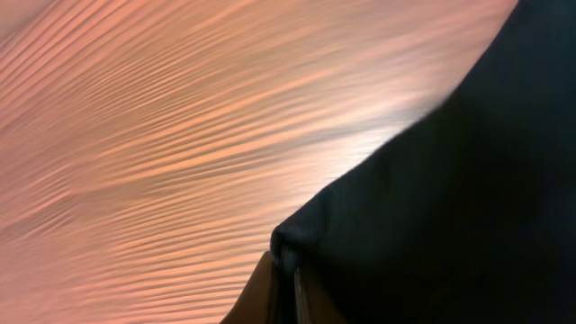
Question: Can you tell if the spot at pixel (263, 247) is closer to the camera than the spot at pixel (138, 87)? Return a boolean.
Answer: True

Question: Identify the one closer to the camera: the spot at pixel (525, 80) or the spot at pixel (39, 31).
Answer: The spot at pixel (525, 80).

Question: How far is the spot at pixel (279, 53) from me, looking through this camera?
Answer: 153 millimeters.

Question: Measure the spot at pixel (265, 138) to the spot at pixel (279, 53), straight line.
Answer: 45 millimeters.

